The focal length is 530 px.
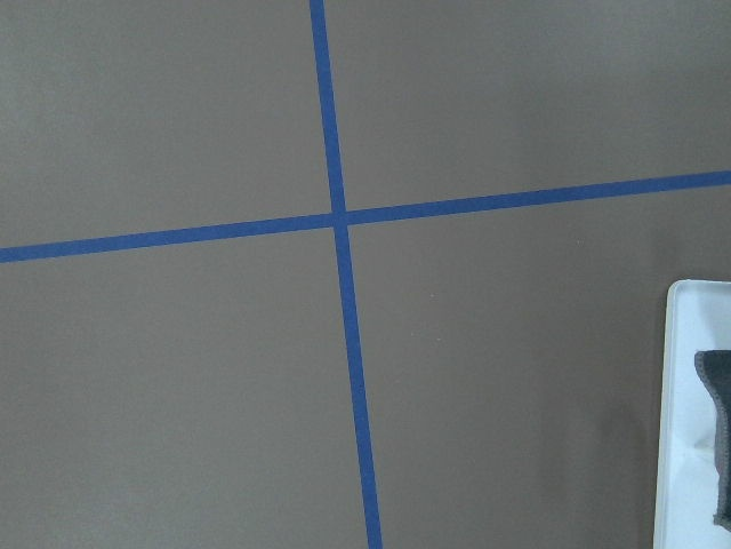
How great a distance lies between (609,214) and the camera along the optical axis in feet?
1.242

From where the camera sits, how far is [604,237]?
0.378 metres

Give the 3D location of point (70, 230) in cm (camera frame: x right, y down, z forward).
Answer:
(-20.7, -3.3, 37.1)

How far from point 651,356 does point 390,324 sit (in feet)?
0.614

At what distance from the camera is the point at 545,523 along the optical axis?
1.224ft

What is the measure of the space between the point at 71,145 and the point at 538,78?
334 mm

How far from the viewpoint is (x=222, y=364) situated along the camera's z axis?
371 mm

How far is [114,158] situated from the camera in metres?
0.373

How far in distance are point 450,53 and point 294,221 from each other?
0.537ft

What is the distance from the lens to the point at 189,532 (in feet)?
1.209

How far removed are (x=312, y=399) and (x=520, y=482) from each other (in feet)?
0.515

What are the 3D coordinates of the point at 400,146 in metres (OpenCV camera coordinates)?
(0.024, -0.093, 0.377)

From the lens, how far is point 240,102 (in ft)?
1.232

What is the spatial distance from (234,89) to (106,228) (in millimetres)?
132

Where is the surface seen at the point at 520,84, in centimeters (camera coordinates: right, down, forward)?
(11.0, -13.8, 37.9)

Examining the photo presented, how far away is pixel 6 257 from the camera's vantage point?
37.0cm

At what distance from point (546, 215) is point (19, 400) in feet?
1.284

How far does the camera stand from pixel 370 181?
14.80 inches
